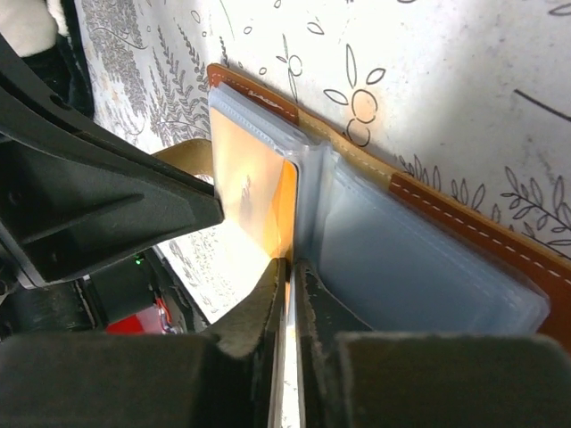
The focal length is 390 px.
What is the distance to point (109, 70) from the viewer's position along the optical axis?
1.076 feet

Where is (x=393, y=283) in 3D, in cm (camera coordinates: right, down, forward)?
(2.8, 1.8, 10.0)

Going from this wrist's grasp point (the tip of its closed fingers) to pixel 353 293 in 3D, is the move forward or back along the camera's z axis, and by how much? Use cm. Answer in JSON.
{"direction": "back", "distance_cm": 3.4}

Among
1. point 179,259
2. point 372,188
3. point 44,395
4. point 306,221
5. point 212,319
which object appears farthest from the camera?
point 179,259

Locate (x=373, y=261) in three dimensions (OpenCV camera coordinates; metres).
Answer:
(0.024, 0.013, 0.104)

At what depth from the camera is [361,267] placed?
0.109 meters

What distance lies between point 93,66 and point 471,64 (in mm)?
390

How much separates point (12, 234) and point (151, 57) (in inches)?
5.36

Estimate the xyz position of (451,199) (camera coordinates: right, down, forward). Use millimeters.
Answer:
(39, -3, 90)

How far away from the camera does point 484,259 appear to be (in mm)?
79

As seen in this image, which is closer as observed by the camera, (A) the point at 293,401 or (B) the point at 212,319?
(A) the point at 293,401

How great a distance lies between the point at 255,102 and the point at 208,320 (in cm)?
24.1

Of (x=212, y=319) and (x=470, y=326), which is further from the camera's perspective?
(x=212, y=319)

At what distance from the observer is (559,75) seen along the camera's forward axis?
0.065 metres

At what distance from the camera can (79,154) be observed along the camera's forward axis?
145 millimetres

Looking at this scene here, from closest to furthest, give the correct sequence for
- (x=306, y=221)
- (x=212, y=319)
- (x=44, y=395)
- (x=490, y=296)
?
1. (x=44, y=395)
2. (x=490, y=296)
3. (x=306, y=221)
4. (x=212, y=319)

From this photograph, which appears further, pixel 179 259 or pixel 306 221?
pixel 179 259

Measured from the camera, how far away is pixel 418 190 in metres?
0.094

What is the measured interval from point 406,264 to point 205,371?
0.239 ft

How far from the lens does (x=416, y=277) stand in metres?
0.092

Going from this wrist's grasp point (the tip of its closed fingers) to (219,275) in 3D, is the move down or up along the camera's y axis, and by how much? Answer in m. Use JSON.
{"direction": "down", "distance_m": 0.022}

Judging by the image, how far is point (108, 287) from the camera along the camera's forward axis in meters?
0.405

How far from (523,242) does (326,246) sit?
57 millimetres

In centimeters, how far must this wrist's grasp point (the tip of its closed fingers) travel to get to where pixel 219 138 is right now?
5.8

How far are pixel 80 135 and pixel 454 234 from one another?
0.471ft

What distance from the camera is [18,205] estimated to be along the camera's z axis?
0.488ft

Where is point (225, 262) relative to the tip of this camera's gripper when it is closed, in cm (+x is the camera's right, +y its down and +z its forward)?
(-4.0, 1.0, 9.3)
